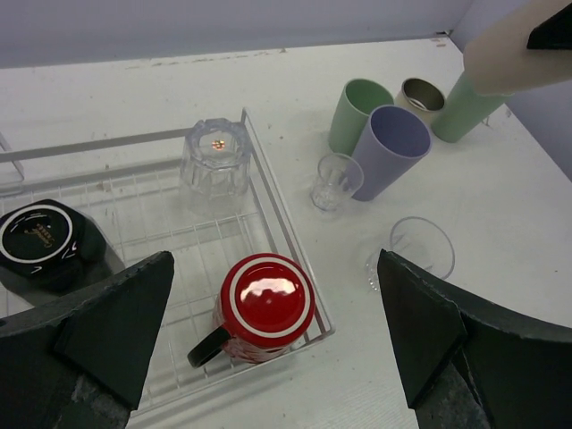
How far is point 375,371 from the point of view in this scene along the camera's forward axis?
0.41 meters

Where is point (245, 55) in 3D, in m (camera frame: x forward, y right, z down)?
(0.627, -0.084, -0.292)

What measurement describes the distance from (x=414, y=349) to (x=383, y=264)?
0.04 metres

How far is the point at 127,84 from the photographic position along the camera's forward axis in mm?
532

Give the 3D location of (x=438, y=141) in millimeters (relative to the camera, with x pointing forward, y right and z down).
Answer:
(635, 269, -139)

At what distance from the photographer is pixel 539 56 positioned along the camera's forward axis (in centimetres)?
27.0

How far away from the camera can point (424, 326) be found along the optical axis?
9.3 centimetres

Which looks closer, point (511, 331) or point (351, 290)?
point (511, 331)

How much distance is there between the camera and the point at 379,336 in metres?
0.43

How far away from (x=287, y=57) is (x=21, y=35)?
41.3 cm

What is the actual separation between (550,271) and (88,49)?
2.682 feet

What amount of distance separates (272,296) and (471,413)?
22.9cm

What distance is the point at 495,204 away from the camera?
59.1 cm

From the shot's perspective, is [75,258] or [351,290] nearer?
[75,258]

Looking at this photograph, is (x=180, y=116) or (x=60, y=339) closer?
(x=60, y=339)

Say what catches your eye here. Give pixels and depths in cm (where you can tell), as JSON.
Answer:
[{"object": "tabletop", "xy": [500, 206], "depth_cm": 59.1}, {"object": "dish rack", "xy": [279, 234]}, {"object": "lavender cup", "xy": [389, 147]}, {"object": "clear glass", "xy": [214, 161]}, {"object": "green cup", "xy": [362, 113]}, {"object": "black mug", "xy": [40, 242], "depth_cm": 24.6}]

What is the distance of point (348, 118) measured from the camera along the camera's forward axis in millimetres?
488

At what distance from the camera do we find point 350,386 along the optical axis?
39.7cm
